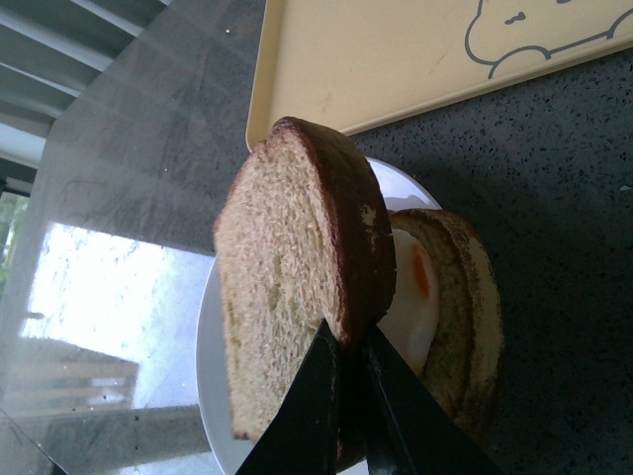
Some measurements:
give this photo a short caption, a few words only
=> robot gripper making an egg sandwich
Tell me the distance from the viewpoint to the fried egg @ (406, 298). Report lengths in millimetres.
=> Close to 142 millimeters.
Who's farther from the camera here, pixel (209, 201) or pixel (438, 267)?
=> Pixel (209, 201) is the more distant one.
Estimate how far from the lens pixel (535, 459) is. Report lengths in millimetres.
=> Looks like 153 millimeters.
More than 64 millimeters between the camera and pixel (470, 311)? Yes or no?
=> yes
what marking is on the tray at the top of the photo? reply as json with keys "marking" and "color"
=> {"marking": "cartoon line drawing", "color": "dark gray"}
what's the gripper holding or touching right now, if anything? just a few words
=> a slice of bread
